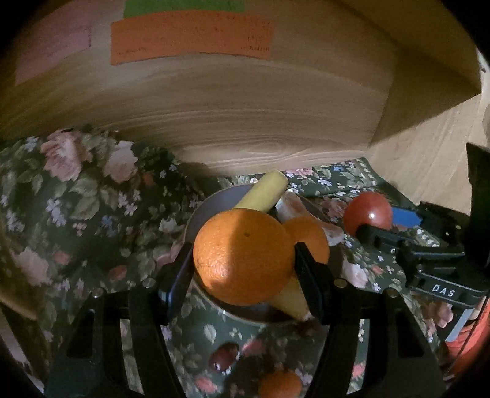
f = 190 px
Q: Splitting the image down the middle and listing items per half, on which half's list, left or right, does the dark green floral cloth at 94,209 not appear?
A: Right.
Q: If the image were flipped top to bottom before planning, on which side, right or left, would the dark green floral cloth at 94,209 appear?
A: Left.
